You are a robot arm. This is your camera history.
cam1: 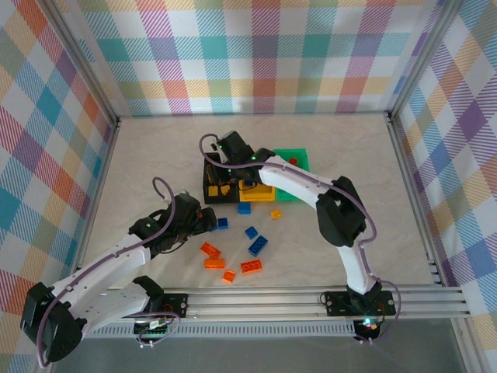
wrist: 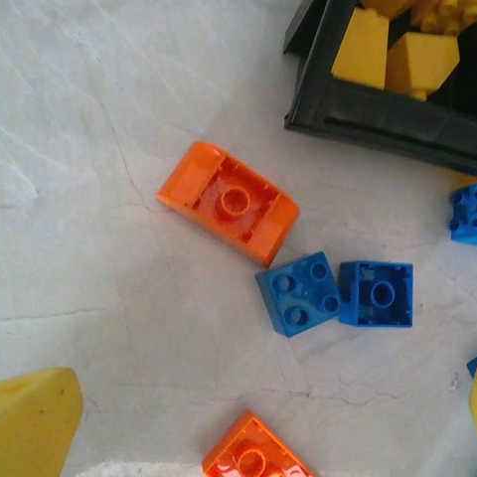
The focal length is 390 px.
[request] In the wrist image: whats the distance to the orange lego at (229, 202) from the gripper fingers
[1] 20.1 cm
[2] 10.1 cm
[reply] [2]
